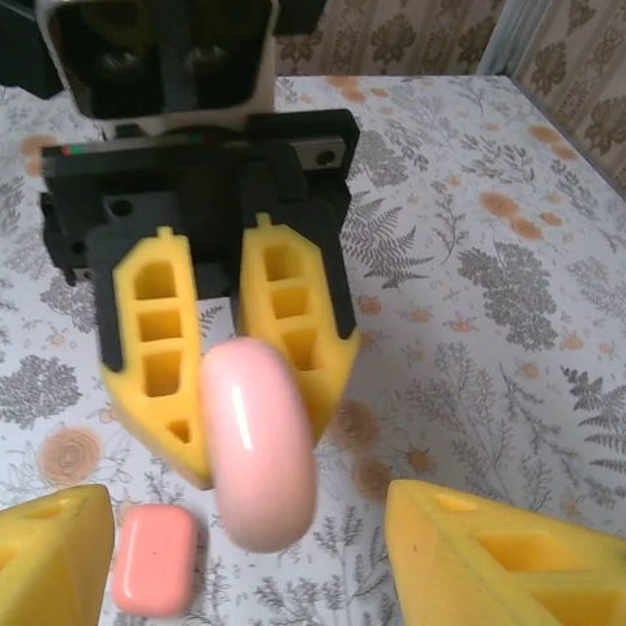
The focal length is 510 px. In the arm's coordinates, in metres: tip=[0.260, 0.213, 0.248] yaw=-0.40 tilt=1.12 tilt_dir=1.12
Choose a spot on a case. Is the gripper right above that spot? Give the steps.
Case: at (157, 557)
Going straight down, the gripper lands at: (243, 525)
Gap right in the image ≈ -0.027 m
Gap up in the image ≈ 0.043 m, after correcting for the viewing angle (in raw pixels, the point is below the landing spot)
Image right, in the arm's axes = (cos(yaw), sin(yaw)) = (cos(-0.40), sin(-0.40)) = (0.921, -0.389)
Image up, in the arm's axes = (-sin(yaw), cos(yaw)) = (0.389, 0.921)
Move = gap right × image right + gap up × image up = -0.027 × (0.921, -0.389) + 0.043 × (0.389, 0.921) = (-0.008, 0.050) m
Target = tip + move = (0.260, 0.213) + (-0.008, 0.050) = (0.252, 0.263) m
Distance to move = √((-0.008)² + 0.050²) = 0.051 m
Lined up (within 0.02 m)? 0.051 ≥ 0.02, so no
